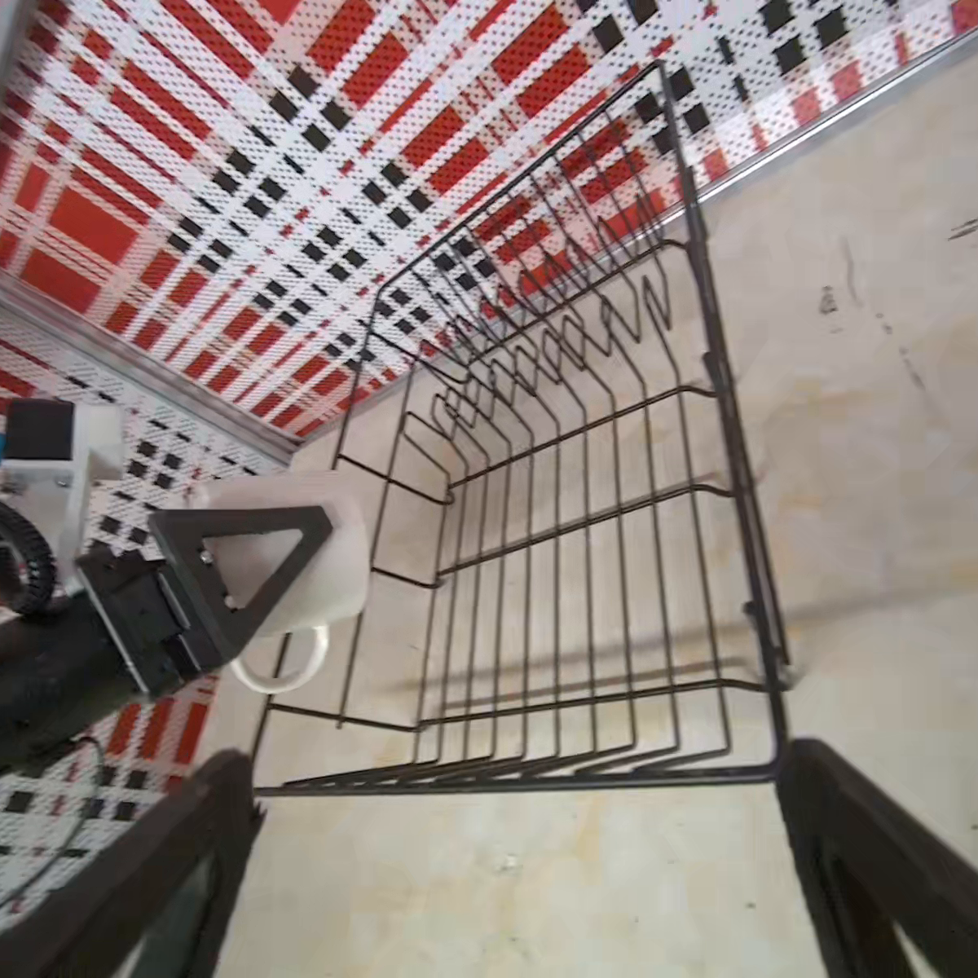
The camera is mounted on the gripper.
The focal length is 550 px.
[INFO] Euclidean distance to the white mug at column 345, row 574 from fingertips (cm): 23.4
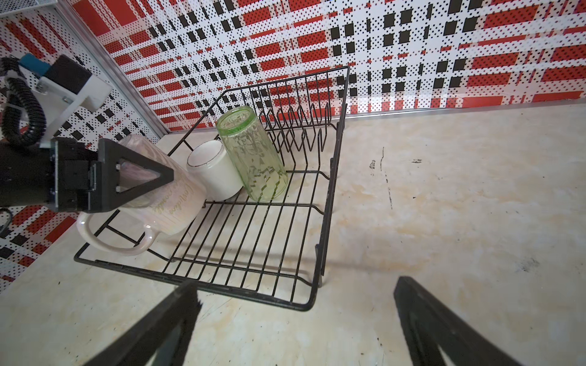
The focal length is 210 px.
[INFO] Euclidean distance to the dish rack at column 253, row 241 from fingertips (cm): 27.0
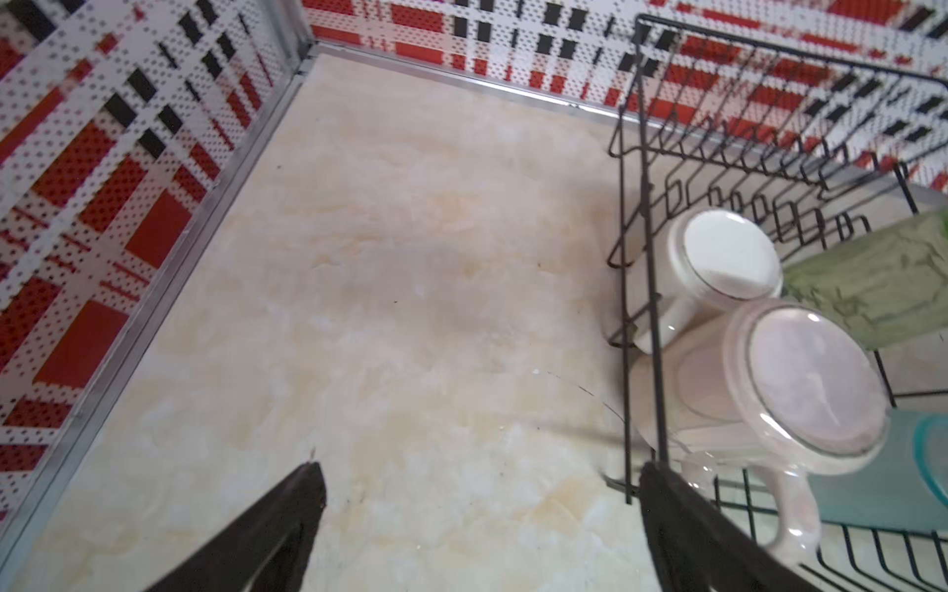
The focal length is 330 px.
[INFO] Euclidean distance to the pale pink mug at column 811, row 379 from fingertips (cm): 18.5
